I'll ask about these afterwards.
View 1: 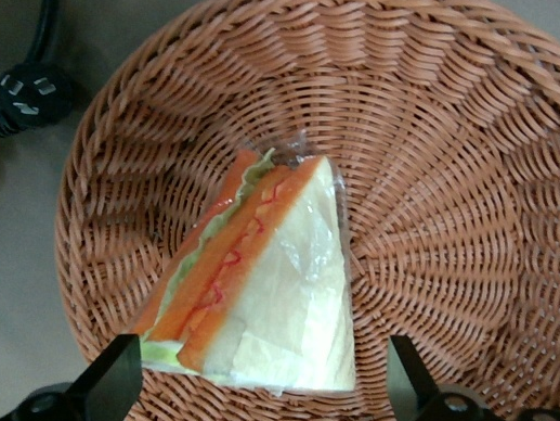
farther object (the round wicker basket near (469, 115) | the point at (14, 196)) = The point at (14, 196)
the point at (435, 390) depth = 113 mm
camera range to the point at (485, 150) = 221 mm
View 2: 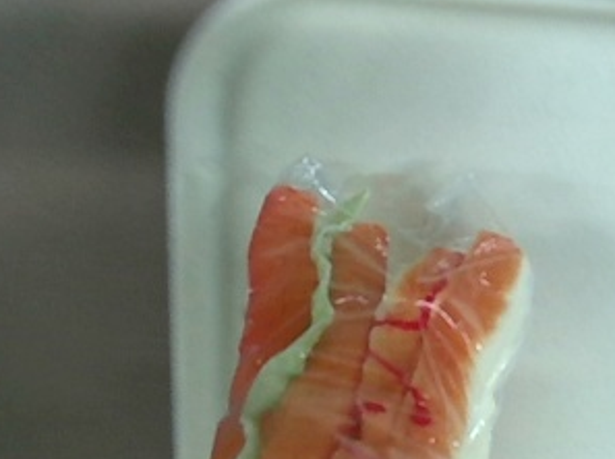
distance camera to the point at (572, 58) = 183 mm
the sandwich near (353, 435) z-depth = 116 mm
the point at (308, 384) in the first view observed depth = 183 mm
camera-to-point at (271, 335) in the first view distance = 164 mm
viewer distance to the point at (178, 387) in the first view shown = 268 mm
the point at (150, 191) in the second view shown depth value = 211 mm
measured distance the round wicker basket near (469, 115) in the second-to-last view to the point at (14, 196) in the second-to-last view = 291 mm
